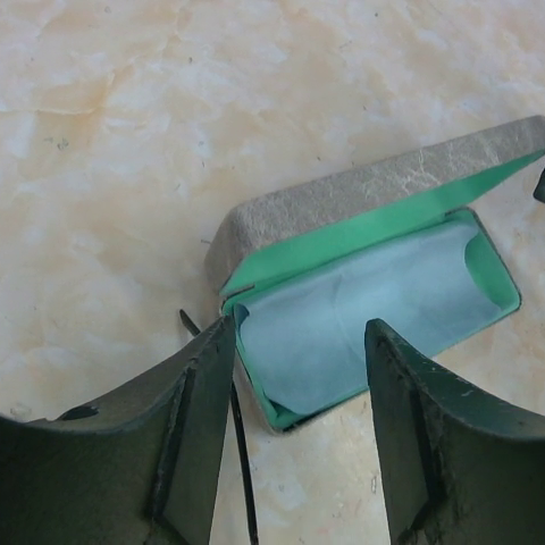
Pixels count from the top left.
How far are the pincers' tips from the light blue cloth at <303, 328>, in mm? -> 61 mm
